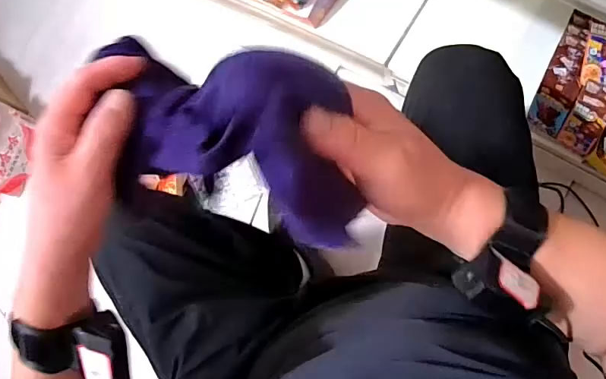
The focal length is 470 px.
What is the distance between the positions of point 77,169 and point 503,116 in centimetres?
42.3

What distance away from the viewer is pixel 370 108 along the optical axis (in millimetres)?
267

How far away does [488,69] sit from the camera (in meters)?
0.48

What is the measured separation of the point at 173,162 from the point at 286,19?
745 mm

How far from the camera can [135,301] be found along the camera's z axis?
1.650 ft

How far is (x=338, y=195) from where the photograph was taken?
0.876ft

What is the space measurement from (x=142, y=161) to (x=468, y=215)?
21.0 centimetres

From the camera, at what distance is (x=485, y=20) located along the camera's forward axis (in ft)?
2.79

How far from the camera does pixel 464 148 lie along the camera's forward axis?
0.47 m

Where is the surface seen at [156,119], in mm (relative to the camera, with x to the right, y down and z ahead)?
(-91, -41, 276)

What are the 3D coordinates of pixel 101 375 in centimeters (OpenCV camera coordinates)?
(-14.2, 12.9, 28.3)

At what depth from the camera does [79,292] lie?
293 mm

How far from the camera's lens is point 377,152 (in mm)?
250

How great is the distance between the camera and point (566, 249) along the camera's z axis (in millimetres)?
281

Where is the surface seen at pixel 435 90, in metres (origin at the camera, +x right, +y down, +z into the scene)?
(0.147, -0.110, 0.500)

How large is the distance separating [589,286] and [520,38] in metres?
0.70
